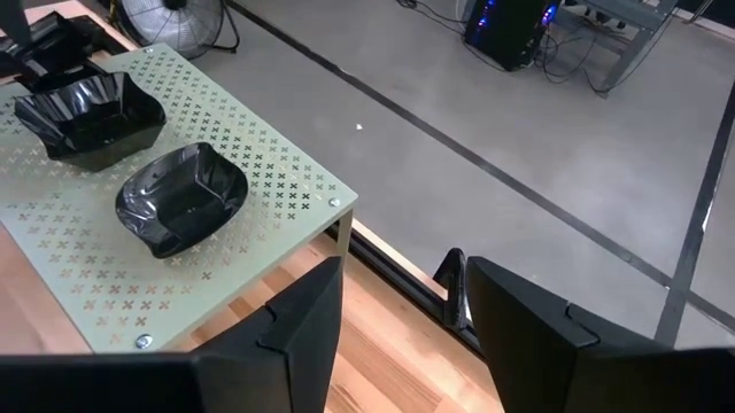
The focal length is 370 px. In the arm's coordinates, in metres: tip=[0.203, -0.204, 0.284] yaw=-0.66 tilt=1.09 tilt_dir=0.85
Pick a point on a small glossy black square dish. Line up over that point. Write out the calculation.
Small glossy black square dish: pixel (182, 195)
Where the gripper would land: (361, 408)
Gap right in the picture: about -0.149 m
Gap up in the picture: about 0.144 m
Picture right, in the arm's axes = (cos(yaw), sin(yaw)) = (cos(-0.66), sin(-0.66)) = (0.790, -0.613)
Picture up, in the arm's axes = (-sin(yaw), cos(yaw)) = (0.613, 0.790)
Move = gap right * picture right + gap up * picture up = -0.149 * (0.790, -0.613) + 0.144 * (0.613, 0.790) = (-0.029, 0.205) m
Goal = tip + move = (0.203, -0.204) + (-0.029, 0.205) = (0.174, 0.001) m
Distance to move = sqrt((-0.029)^2 + 0.205^2) = 0.207 m
Lined up already (within 0.02 m)? 0.207 >= 0.02, so no
